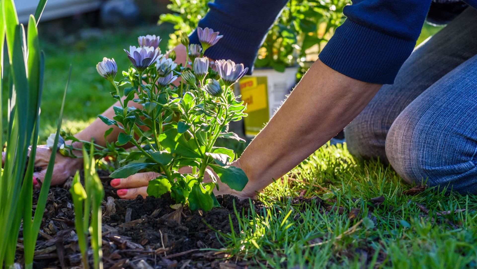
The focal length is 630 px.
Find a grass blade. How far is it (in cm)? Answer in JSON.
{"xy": [50, 168], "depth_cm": 67.9}
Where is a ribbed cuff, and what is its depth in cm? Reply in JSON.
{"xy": [366, 53], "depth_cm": 81.2}
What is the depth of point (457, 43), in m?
1.155
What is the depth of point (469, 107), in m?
0.918
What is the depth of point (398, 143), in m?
0.950
